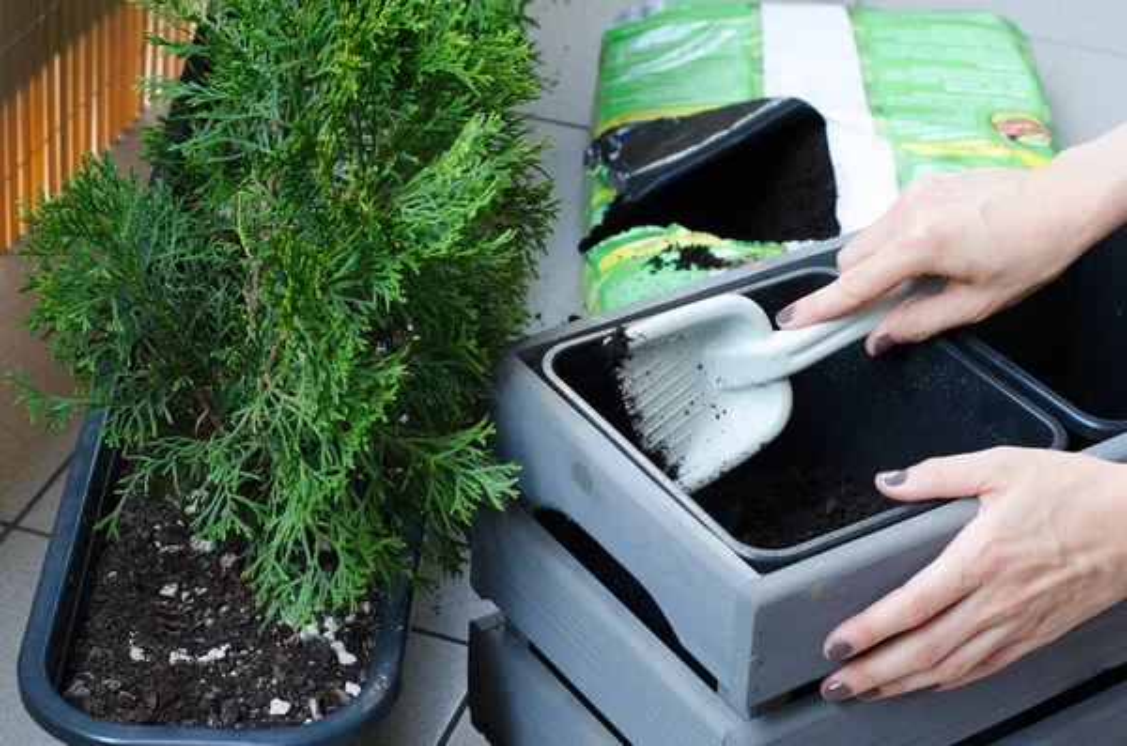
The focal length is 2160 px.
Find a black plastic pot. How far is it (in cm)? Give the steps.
Pixel: (836, 416)
Opposite edges: (562, 393), (1058, 423)
Span in the image = √((1058 - 562)² + (423 - 393)²) = 497 px
True span ≈ 22.8 cm
Distance = focal length × true span / span in the image = 2160 × 22.8 / 497 = 99.1 cm
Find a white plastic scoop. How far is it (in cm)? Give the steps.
Pixel: (727, 376)
Opposite edges: (633, 421), (938, 279)
Span in the image = √((938 - 633)² + (421 - 279)²) = 336 px
True span ≈ 15.2 cm
Distance = focal length × true span / span in the image = 2160 × 15.2 / 336 = 97.7 cm
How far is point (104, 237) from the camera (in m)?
0.93
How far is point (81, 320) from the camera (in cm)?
91.6
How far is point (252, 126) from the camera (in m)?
0.94
